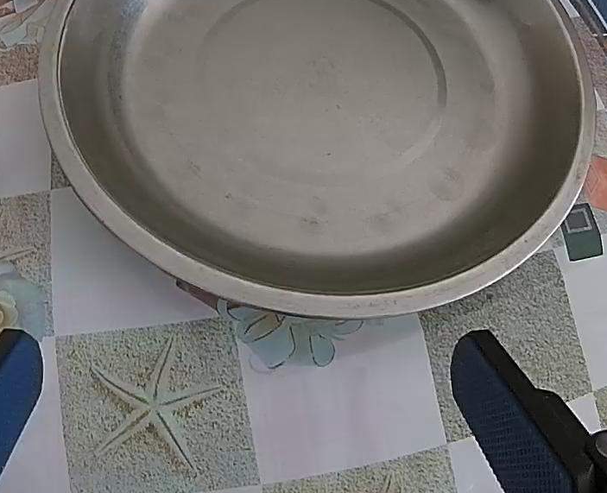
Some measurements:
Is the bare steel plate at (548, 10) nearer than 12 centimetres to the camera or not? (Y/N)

N

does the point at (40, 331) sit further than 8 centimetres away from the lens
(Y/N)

Y

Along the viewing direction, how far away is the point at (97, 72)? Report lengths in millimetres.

201 millimetres

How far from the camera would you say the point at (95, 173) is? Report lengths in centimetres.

16.9 centimetres

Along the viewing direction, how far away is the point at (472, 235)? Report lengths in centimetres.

19.3 centimetres

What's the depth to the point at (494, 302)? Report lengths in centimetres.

19.4 centimetres

